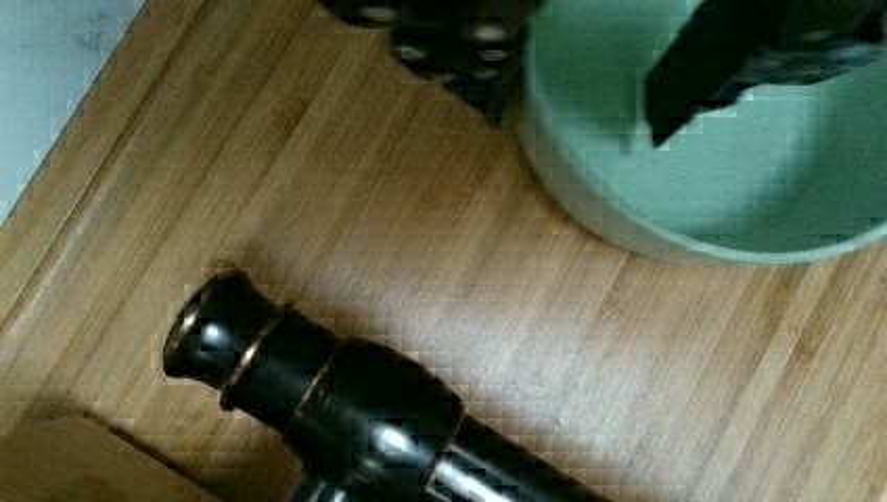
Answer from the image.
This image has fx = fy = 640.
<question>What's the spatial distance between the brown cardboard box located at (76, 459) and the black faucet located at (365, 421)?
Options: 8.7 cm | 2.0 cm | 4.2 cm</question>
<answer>8.7 cm</answer>
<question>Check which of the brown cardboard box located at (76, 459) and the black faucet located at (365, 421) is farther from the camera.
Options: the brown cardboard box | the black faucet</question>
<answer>the brown cardboard box</answer>
